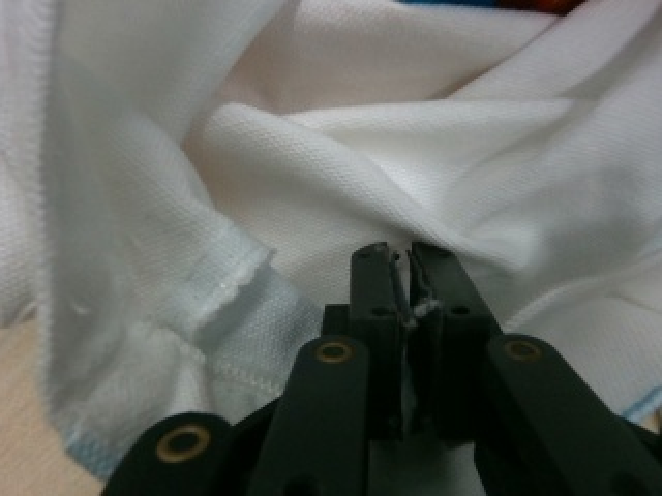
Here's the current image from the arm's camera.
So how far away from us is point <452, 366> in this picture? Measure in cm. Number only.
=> 7.5
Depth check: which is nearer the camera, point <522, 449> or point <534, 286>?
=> point <522, 449>
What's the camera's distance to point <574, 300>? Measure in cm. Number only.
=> 11.2
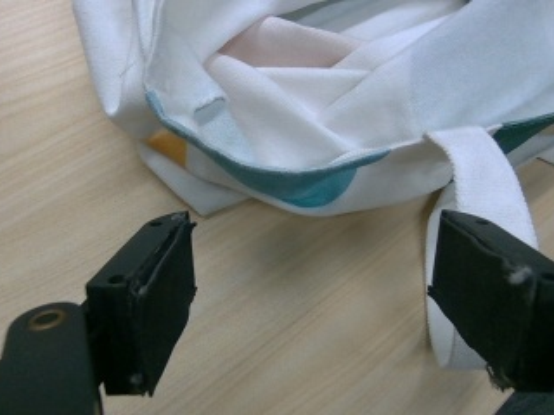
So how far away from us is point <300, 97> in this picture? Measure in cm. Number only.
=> 17.4
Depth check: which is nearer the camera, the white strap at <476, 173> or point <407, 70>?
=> white strap at <476, 173>
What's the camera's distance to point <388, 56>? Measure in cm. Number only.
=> 16.7
